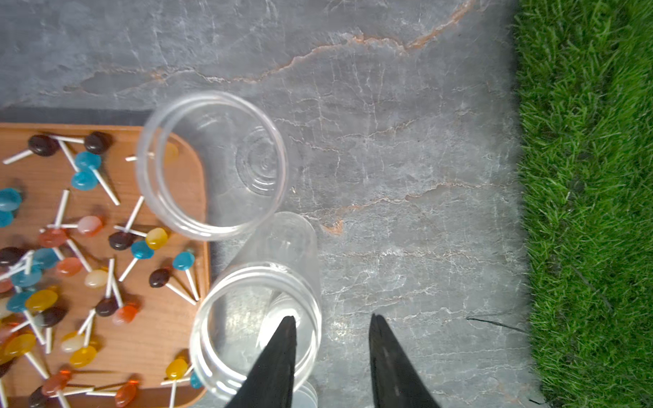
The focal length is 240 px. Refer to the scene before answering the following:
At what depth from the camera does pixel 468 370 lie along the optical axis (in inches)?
9.82

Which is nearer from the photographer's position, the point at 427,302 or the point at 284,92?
the point at 284,92

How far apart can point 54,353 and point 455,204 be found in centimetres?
36.6

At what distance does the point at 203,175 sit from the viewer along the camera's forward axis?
0.192 m

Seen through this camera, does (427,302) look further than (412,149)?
Yes

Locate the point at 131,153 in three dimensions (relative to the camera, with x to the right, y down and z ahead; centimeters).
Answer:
(-15.4, -3.7, 19.3)

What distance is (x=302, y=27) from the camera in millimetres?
189

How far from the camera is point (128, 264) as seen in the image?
0.206 metres

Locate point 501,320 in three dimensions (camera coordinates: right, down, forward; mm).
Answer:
(175, 108, 244)

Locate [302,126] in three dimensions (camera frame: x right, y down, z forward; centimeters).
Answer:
(-1.9, -6.1, 20.1)

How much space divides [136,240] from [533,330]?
0.367 meters

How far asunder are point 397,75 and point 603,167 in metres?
0.166

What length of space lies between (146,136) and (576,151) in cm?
26.9

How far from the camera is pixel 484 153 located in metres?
0.216

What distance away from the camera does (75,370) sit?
217mm

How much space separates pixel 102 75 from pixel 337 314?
0.266 m

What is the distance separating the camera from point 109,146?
7.49 inches

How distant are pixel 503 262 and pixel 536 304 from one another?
4.0 centimetres

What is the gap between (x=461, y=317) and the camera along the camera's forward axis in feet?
0.786

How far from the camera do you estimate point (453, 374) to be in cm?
24.9

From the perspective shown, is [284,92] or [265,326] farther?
[265,326]
